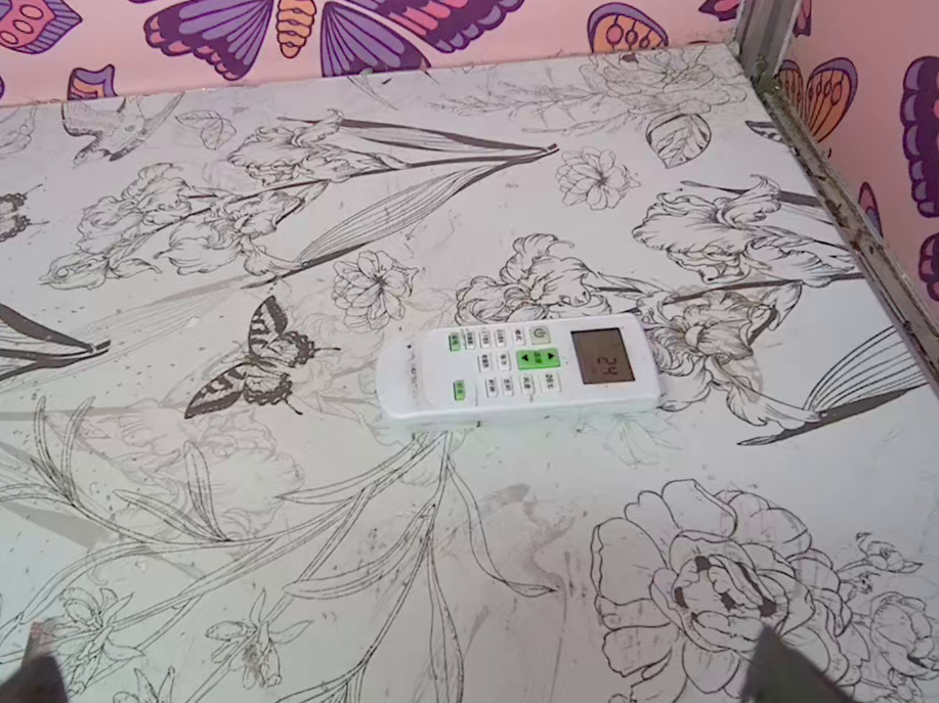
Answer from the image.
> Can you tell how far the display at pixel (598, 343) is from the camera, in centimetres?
Roughly 38 cm.
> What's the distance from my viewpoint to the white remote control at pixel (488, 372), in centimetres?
I'd estimate 37 cm.
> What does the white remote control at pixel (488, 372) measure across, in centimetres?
I'd put it at 5 cm.
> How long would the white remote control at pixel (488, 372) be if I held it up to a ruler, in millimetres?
around 147 mm
